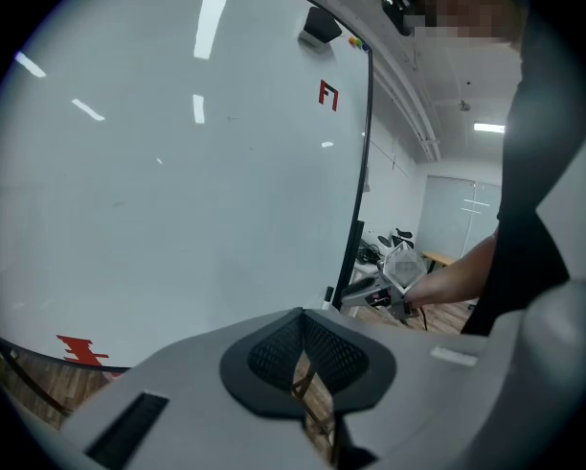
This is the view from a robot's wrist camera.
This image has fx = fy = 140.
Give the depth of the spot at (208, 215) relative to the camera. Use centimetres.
approximately 17.9 centimetres
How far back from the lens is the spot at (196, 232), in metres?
approximately 0.176 metres
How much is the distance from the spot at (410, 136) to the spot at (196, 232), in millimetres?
approximately 3890 millimetres
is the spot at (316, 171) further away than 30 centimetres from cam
nope
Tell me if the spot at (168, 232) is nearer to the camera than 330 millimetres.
yep
